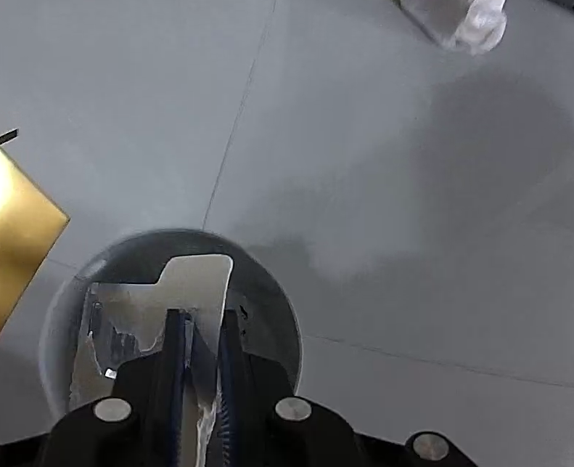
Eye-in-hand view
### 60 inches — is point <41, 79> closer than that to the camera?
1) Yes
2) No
1)

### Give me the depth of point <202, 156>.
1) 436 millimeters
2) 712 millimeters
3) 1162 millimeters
2)

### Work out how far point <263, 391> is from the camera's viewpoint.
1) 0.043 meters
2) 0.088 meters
2)

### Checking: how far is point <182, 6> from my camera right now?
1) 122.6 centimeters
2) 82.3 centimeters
2)

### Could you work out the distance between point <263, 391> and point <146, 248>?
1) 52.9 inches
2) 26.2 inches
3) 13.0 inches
3)

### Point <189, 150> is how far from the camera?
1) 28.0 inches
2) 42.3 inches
1)

